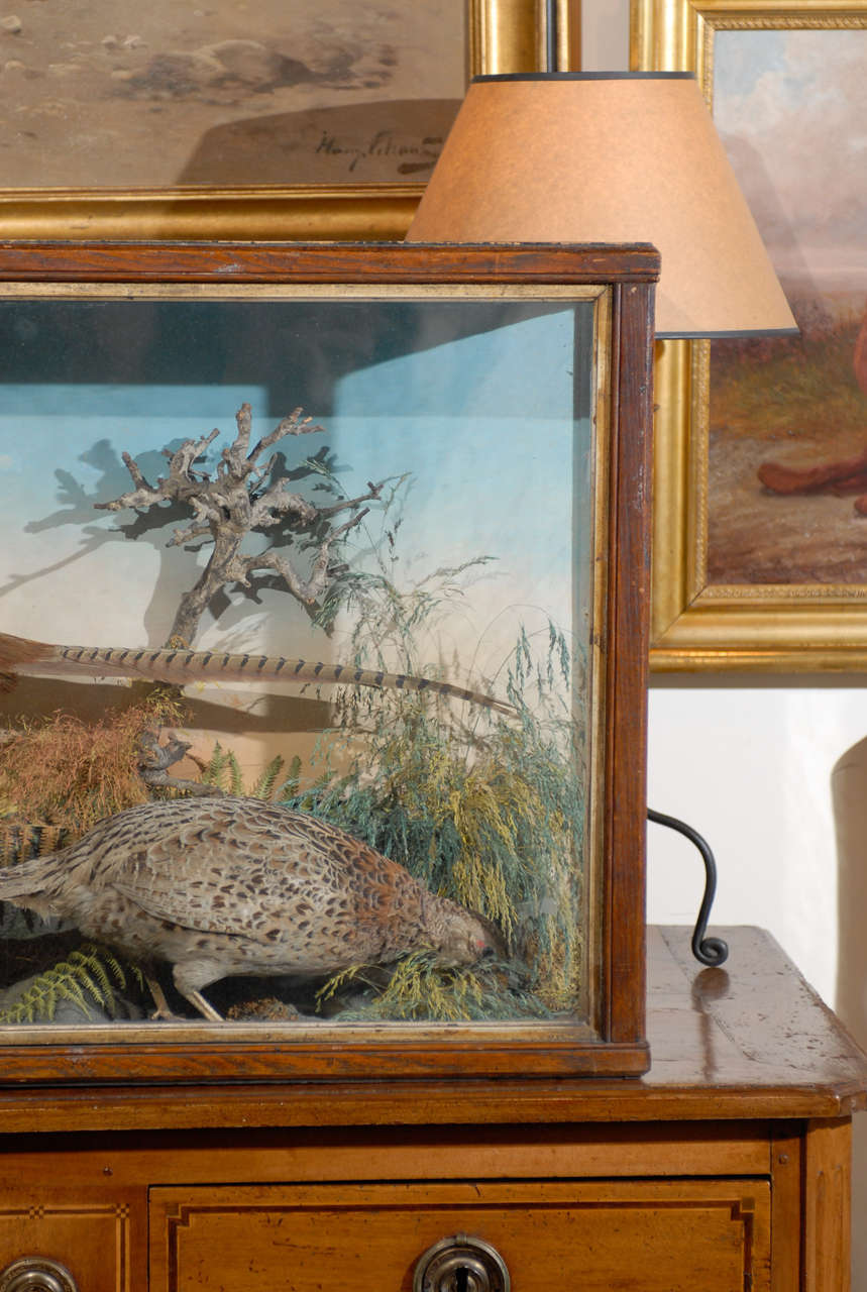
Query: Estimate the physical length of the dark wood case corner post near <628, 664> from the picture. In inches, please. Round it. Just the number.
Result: 23
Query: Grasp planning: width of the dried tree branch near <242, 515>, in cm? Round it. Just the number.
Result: 20
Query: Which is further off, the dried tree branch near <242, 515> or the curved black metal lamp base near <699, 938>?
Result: curved black metal lamp base
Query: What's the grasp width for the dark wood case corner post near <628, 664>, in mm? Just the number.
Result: 30
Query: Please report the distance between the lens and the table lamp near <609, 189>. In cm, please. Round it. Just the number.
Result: 169
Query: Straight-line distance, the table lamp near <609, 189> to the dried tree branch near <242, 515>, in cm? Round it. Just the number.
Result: 46
